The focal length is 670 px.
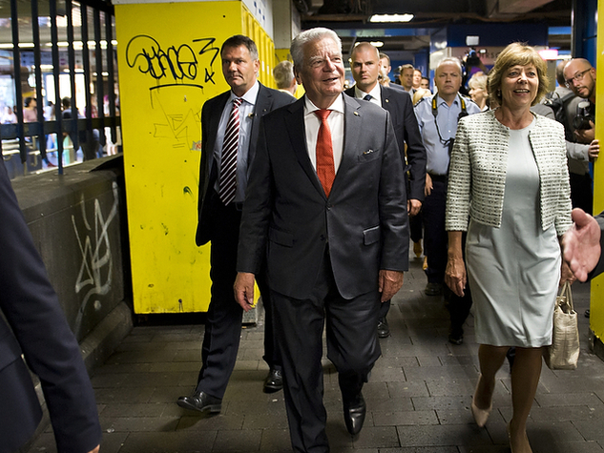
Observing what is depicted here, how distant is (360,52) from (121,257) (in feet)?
8.10

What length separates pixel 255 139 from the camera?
3952 millimetres

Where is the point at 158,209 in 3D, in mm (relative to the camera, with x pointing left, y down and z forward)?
(1124, -136, 5271)

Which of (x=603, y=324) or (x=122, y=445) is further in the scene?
(x=603, y=324)

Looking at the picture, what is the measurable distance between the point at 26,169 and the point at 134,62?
1.13 metres

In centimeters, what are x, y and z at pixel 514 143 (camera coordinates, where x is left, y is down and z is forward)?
(-102, -40, 323)

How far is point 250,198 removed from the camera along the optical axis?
10.3 feet

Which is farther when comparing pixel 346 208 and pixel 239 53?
pixel 239 53

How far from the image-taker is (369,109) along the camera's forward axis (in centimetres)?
313

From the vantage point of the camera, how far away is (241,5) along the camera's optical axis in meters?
5.08

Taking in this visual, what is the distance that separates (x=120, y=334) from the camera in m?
5.15

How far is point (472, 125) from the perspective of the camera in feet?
11.0

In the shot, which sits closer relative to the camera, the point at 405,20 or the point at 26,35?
the point at 26,35

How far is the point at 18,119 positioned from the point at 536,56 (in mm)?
3213

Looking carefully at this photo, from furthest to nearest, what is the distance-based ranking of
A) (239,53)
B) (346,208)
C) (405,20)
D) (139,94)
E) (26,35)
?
(405,20), (26,35), (139,94), (239,53), (346,208)

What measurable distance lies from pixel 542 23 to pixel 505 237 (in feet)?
53.2

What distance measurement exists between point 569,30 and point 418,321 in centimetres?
1713

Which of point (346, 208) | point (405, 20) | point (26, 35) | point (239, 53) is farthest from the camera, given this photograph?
point (405, 20)

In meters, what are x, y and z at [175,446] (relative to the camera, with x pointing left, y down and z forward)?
(0.66, 1.14, 3.53)

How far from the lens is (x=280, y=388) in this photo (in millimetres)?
4197

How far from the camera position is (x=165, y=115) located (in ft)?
16.8

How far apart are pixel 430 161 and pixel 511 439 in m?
2.80

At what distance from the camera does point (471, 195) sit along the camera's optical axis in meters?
3.40
